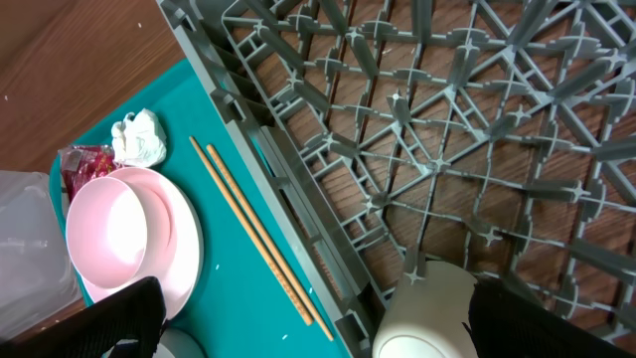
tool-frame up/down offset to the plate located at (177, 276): down: 7.2 inches
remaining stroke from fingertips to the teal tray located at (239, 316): 7.2 inches
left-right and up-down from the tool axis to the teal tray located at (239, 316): left: 3.3 inches, then down: 8.3 inches
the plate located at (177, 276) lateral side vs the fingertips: left
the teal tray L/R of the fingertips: left
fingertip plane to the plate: 8.4 inches
